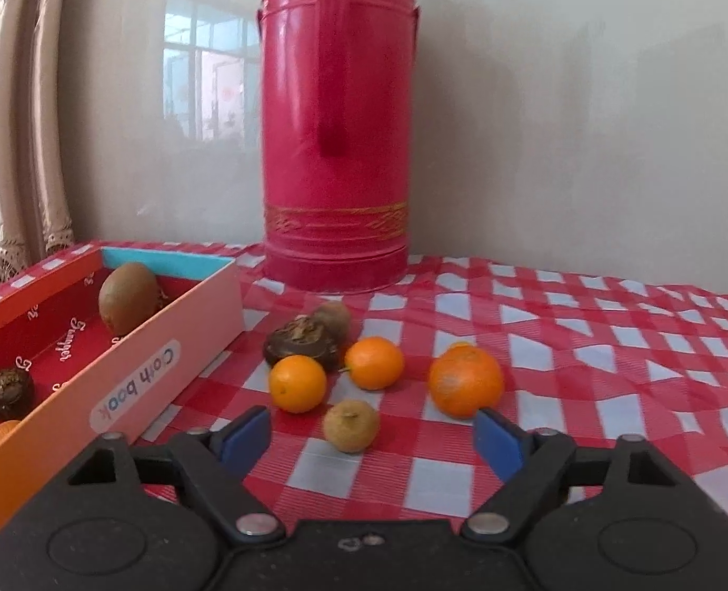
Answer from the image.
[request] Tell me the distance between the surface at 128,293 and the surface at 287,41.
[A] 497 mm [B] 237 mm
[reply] [B] 237 mm
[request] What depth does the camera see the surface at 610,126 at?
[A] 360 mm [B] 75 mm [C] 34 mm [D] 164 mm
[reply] [A] 360 mm
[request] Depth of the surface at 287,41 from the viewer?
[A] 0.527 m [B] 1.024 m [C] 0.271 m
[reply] [C] 0.271 m
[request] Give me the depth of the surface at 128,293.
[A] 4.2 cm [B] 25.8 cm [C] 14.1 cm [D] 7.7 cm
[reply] [B] 25.8 cm
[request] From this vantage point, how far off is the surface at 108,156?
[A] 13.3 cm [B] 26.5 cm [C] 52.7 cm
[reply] [C] 52.7 cm
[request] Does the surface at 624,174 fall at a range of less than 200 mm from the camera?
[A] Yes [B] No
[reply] [B] No
